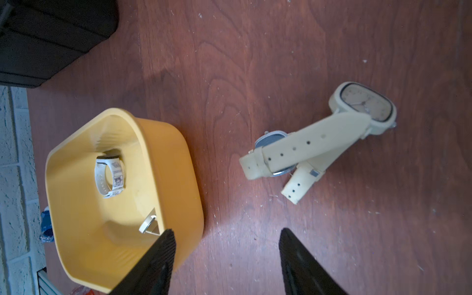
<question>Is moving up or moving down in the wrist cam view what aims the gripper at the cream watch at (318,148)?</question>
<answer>up</answer>
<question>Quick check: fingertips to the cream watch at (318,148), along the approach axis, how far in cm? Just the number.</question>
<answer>1.0</answer>
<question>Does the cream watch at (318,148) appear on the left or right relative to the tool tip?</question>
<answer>right</answer>
